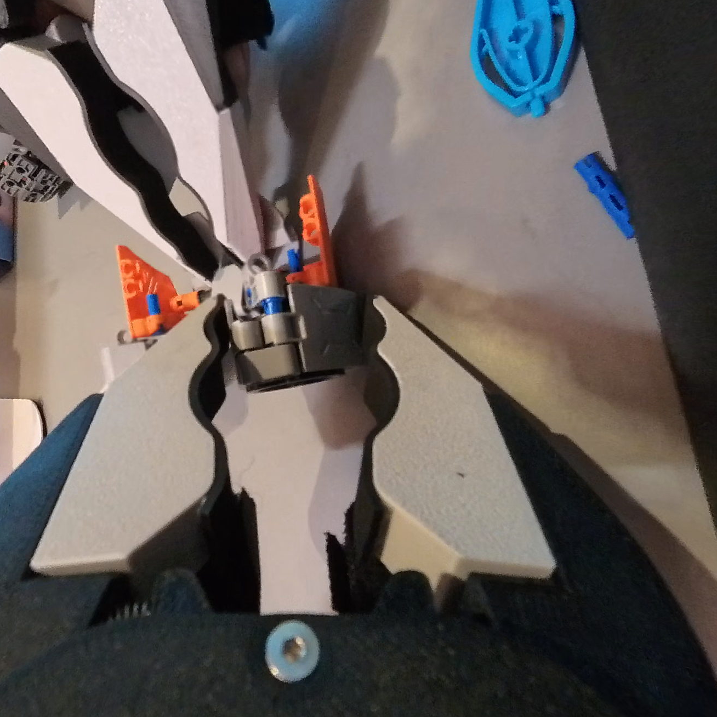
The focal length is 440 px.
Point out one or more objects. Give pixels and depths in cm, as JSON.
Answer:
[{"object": "grey end module", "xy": [295, 340], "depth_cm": 11.4}]

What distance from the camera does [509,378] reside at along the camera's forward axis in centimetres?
13.2

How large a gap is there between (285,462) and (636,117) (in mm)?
146

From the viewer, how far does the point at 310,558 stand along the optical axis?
0.533ft

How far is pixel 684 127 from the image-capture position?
4.04 inches

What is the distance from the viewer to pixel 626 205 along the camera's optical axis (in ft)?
0.386

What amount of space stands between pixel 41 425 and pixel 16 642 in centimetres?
29.1

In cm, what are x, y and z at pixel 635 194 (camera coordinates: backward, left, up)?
(-11.3, -6.3, 3.9)

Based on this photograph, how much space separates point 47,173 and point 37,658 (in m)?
0.309

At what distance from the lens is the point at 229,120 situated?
0.126 m

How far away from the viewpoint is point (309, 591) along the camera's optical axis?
16.2 centimetres

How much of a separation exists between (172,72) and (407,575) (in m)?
0.136

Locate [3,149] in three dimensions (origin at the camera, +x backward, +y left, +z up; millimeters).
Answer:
(-232, 215, 126)

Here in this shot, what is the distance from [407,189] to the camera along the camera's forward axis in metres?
0.152

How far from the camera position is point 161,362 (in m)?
0.095
